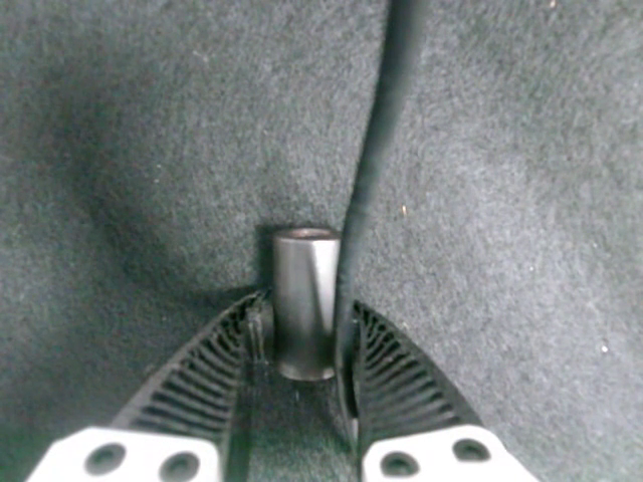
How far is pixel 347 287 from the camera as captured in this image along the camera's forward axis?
0.128m

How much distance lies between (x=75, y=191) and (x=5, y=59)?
45mm

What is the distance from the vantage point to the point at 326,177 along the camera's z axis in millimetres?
137

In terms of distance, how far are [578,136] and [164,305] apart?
142mm

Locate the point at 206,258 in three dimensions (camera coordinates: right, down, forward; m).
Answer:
(-0.040, 0.005, 0.142)

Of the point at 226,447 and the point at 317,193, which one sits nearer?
the point at 226,447

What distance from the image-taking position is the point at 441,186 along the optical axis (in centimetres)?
14.7

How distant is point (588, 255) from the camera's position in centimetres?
14.8

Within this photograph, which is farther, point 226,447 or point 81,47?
point 81,47

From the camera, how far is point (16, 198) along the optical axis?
14.3cm

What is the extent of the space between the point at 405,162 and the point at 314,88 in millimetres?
37

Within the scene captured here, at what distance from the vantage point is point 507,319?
0.152m

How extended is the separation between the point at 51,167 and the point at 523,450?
0.181m

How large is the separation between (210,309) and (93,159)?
58 mm

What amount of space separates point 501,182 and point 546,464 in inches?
3.91

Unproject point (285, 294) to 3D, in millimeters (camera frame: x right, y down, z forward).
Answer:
(-13, 14, 121)

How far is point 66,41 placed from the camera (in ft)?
0.445

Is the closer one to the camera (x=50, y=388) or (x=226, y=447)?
(x=226, y=447)

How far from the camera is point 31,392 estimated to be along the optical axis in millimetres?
151

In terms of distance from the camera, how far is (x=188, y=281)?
0.143 meters

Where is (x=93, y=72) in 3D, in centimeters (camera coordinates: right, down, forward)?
(-7.2, -5.1, 13.6)
